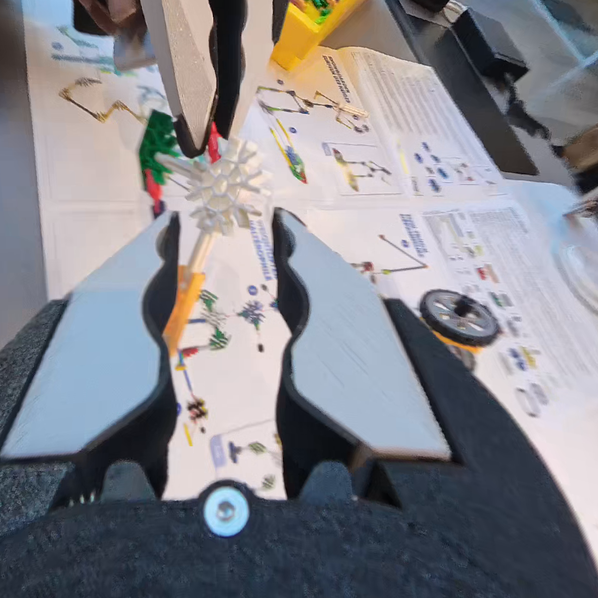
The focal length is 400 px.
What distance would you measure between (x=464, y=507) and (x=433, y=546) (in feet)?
0.036

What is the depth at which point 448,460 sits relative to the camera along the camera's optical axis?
7.0cm

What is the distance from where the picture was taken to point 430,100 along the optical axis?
44.2cm

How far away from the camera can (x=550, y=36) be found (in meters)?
3.383

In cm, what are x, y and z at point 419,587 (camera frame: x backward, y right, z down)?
(-5.2, 1.2, 3.2)

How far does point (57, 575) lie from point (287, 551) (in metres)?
0.027

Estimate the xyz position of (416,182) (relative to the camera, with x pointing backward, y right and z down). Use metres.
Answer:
(-0.371, 0.099, -0.108)

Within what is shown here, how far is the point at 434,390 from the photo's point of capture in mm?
80

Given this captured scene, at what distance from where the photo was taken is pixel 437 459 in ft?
0.230

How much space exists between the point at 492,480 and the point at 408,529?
1.9 cm

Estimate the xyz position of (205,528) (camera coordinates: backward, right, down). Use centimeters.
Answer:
(-5.2, -1.3, 2.8)

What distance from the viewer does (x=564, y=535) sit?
0.211 feet

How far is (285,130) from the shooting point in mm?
310

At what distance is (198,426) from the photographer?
19.9 centimetres

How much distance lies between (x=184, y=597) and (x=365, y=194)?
31.4 centimetres

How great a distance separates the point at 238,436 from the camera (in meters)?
0.208
